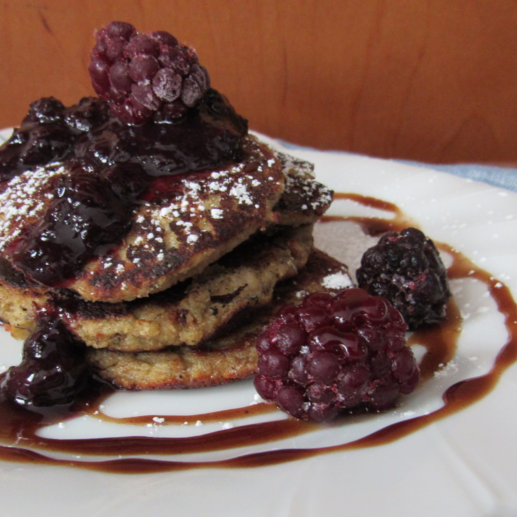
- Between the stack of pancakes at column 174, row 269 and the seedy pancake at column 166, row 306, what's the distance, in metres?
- Approximately 0.010 metres.
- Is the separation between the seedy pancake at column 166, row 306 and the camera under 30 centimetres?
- yes
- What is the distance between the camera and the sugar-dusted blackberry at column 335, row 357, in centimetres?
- Roughly 12.8 centimetres from the viewpoint.
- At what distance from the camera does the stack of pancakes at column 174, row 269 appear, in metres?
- That's 0.139 metres.
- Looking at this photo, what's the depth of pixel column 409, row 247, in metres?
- Estimated at 0.167 metres.
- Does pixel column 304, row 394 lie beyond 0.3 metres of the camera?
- no
